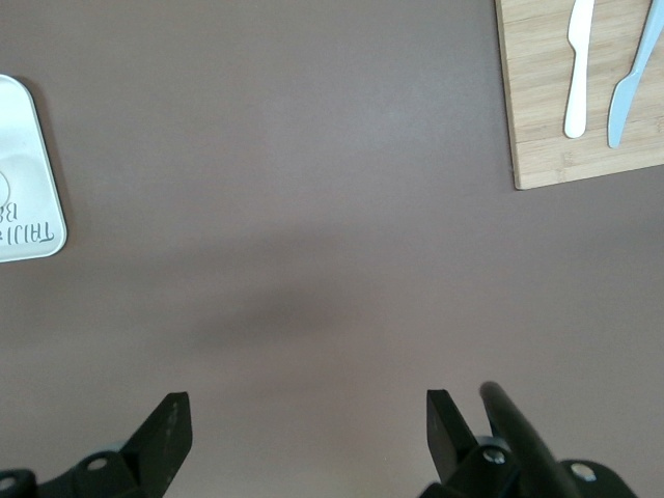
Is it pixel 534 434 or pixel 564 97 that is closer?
pixel 534 434

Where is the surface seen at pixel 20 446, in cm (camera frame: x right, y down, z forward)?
(-45.2, 28.2, 57.3)

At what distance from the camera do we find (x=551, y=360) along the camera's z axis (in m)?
0.530

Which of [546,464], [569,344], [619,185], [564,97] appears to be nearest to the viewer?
[546,464]

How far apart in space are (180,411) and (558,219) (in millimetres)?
495

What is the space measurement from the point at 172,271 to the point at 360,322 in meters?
0.252

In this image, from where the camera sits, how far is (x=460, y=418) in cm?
12.4

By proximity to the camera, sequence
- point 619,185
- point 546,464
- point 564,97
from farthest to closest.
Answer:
point 619,185 > point 564,97 > point 546,464

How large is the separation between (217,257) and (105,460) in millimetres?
419

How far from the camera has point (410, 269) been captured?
0.510 metres

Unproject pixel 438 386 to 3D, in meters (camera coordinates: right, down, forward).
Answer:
(0.140, 0.183, 0.540)

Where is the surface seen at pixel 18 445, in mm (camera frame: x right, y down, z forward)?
(-455, 280, 573)

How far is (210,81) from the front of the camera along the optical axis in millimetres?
472

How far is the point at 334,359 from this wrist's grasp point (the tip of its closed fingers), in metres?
0.382

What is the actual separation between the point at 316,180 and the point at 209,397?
33.2cm

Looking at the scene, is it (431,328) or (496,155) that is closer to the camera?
(496,155)

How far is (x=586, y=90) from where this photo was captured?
454 millimetres

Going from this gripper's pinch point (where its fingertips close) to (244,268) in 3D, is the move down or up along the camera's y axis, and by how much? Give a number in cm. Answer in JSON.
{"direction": "up", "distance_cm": 3.7}

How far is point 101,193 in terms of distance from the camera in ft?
1.641

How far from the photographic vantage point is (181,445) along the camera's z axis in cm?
14.0

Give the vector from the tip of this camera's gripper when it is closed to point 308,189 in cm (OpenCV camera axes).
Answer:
(-2.1, -13.5, 33.0)

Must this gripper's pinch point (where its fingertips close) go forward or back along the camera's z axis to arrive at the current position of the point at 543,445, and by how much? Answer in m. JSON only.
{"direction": "back", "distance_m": 0.055}

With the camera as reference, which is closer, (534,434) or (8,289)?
(534,434)

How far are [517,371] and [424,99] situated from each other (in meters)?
0.373

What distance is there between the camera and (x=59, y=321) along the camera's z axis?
1.754ft

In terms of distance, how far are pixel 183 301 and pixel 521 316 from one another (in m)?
0.442

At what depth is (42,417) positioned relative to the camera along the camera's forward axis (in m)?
0.563
